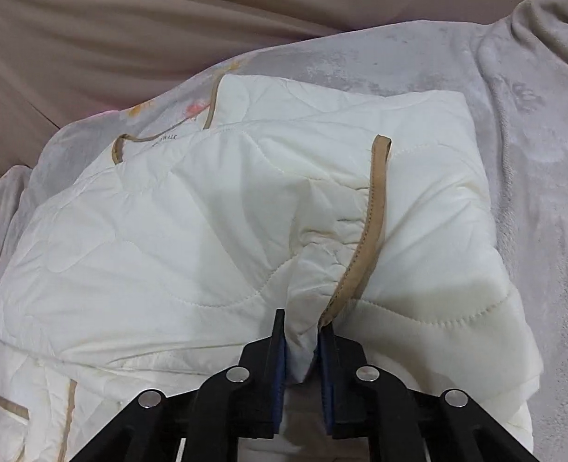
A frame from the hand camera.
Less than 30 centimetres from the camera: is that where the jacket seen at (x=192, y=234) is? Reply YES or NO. YES
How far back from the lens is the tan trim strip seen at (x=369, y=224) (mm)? 123 millimetres
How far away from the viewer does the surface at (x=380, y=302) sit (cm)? 11.5 centimetres
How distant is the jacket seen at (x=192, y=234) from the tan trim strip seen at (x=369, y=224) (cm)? 9.6 centimetres
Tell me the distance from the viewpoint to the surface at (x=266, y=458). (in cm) 9.2 centimetres
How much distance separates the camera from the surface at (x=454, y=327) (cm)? 9.4 centimetres
